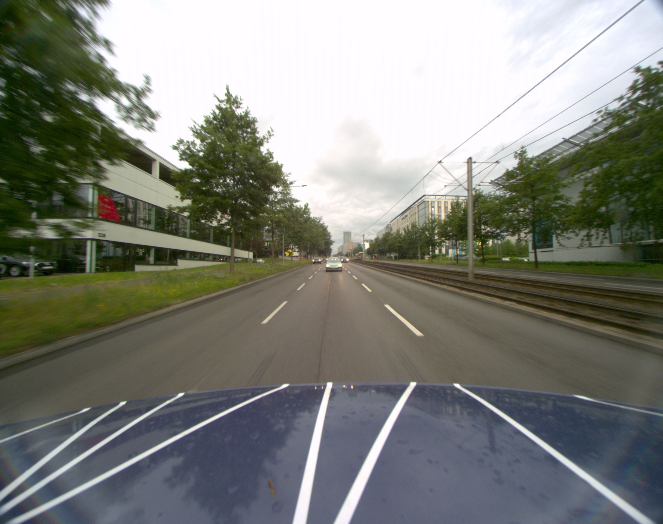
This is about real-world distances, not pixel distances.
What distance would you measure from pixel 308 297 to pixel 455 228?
3682cm

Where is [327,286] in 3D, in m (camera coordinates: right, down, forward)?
(-0.23, 1.36, 13.51)

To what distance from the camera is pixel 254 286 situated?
48.4ft

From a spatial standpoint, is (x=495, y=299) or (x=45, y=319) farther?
(x=495, y=299)

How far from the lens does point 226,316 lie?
7448 millimetres

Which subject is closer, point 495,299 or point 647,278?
point 495,299

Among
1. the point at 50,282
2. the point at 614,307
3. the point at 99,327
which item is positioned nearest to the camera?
the point at 99,327

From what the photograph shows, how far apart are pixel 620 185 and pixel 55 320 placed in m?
28.9

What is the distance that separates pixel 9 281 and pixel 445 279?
24.7 meters

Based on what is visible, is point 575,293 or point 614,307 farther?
point 575,293

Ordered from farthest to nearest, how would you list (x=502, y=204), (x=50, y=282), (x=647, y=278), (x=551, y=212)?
(x=502, y=204) → (x=551, y=212) → (x=647, y=278) → (x=50, y=282)

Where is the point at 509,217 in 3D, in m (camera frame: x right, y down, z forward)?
(18.84, -4.70, 26.27)

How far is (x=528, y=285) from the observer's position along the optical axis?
13.3m

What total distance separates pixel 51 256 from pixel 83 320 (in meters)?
2.05

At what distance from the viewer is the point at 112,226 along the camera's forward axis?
19.1 metres

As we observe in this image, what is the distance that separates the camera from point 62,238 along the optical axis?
4.92 m

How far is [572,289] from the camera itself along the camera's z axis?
1115cm

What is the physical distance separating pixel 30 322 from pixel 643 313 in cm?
1526

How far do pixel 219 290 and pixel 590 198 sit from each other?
26.5 meters

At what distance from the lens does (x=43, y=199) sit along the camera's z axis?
197 inches

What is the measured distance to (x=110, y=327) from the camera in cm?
568

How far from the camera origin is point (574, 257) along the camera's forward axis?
39275 mm

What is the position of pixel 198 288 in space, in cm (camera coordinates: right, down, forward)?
(-610, 119, 1127)
